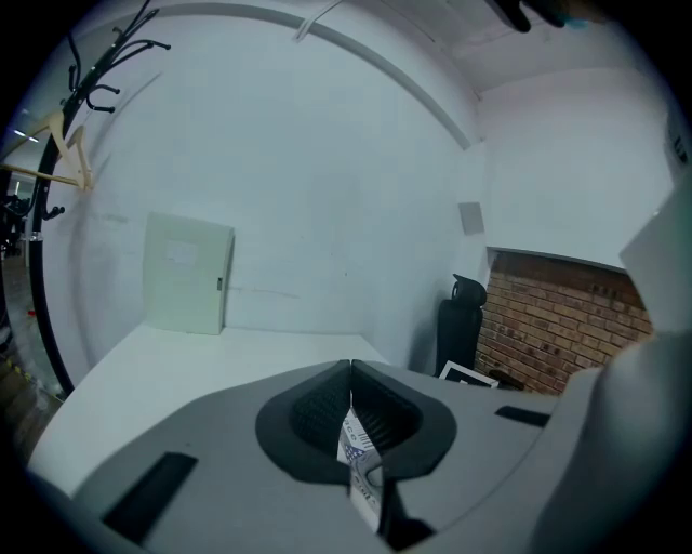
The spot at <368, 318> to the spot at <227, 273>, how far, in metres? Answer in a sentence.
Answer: My estimate is 0.575 m.
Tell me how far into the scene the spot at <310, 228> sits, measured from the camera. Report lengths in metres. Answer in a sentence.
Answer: The spot at <310, 228> sits about 0.545 m away.
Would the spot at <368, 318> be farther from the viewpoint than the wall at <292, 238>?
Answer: Yes.
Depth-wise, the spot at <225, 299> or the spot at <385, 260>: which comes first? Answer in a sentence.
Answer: The spot at <225, 299> is nearer the lens.
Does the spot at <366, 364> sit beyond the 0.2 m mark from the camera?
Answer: No.
